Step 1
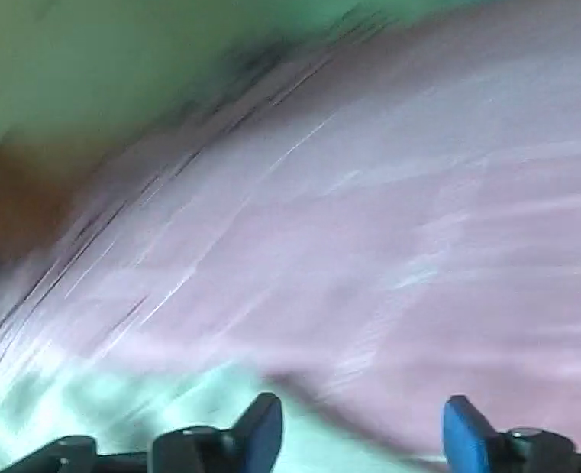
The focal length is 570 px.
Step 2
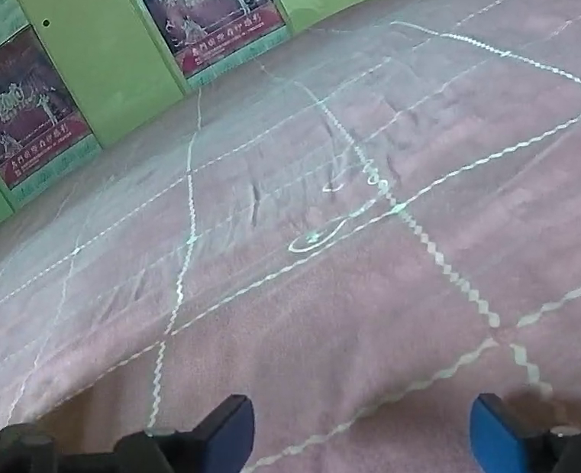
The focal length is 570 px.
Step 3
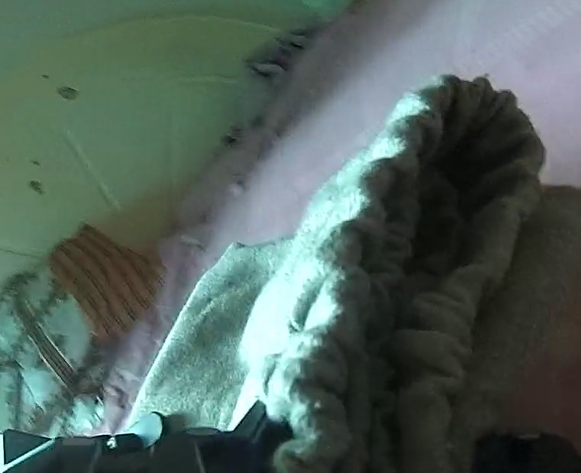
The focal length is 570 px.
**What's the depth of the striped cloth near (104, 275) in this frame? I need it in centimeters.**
The scene depth at the striped cloth near (104, 275) is 110.3 centimeters.

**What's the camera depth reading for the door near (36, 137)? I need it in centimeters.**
The door near (36, 137) sits 137.0 centimeters from the camera.

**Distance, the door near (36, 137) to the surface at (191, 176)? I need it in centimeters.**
A straight line from the door near (36, 137) to the surface at (191, 176) would be 47.5 centimeters long.

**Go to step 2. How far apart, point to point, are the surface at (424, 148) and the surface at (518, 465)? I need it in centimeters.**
The segment joining the surface at (424, 148) and the surface at (518, 465) has a length of 30.1 centimeters.

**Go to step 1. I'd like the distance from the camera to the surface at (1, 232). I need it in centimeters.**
The depth of the surface at (1, 232) is 98.5 centimeters.

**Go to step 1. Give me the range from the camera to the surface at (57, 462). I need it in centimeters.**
The range from the camera to the surface at (57, 462) is 8.3 centimeters.

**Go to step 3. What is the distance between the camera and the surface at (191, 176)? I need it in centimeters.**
The surface at (191, 176) has a depth from the camera of 126.4 centimeters.

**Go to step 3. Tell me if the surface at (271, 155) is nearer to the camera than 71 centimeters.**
no

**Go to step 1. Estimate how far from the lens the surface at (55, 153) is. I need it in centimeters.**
From the lens, the surface at (55, 153) is about 133.7 centimeters away.

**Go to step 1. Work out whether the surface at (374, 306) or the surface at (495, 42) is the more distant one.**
Comparing the surface at (374, 306) with the surface at (495, 42), the object at greater depth is the surface at (495, 42).

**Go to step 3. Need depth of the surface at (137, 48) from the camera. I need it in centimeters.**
The z-distance from the camera to the surface at (137, 48) is 162.4 centimeters.

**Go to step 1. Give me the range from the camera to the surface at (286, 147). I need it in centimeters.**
The surface at (286, 147) sits 80.8 centimeters from the camera.

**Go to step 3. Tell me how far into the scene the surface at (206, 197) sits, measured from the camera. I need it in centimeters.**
The surface at (206, 197) is at a depth of 113.8 centimeters.

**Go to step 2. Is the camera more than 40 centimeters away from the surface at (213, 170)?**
yes

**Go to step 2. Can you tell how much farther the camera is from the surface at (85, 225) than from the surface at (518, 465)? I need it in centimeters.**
The additional distance from the camera to the surface at (85, 225), beyond the surface at (518, 465), is 60.0 centimeters.

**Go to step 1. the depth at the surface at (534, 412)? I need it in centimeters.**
The surface at (534, 412) sits 24.4 centimeters from the camera.

